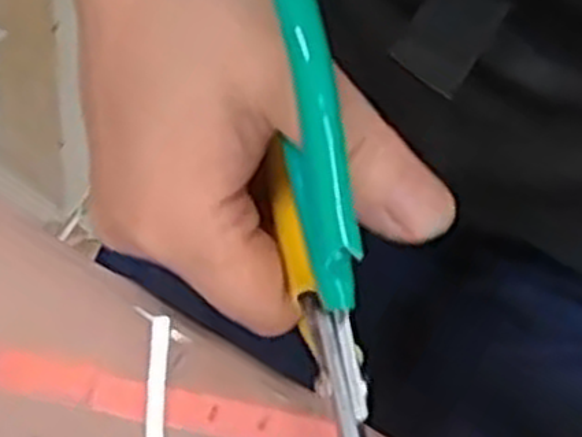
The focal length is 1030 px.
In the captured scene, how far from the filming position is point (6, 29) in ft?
3.90

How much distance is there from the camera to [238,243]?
0.883ft

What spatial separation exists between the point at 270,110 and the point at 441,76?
3.52 inches

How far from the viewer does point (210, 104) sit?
25.5 cm

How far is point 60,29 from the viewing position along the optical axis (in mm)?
1181

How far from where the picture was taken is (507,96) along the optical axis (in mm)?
350

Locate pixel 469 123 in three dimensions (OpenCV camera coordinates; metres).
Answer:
(0.064, -0.034, 0.365)

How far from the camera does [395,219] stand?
0.24 m

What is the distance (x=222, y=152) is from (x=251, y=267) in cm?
3.3

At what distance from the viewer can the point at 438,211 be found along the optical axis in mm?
241

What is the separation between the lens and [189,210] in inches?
10.34

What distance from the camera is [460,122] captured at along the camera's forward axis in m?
0.37

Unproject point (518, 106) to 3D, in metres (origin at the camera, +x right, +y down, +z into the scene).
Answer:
(0.079, -0.039, 0.352)

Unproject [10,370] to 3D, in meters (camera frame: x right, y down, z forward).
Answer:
(-0.078, 0.042, 0.304)

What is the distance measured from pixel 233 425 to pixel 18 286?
7.7 centimetres
